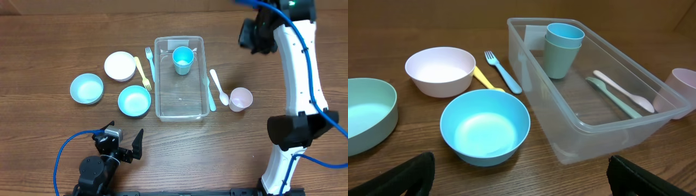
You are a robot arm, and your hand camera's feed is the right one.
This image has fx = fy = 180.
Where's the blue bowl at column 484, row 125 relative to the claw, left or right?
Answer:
Left!
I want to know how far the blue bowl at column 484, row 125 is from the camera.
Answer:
The camera is 11.1 in from the blue bowl at column 484, row 125.
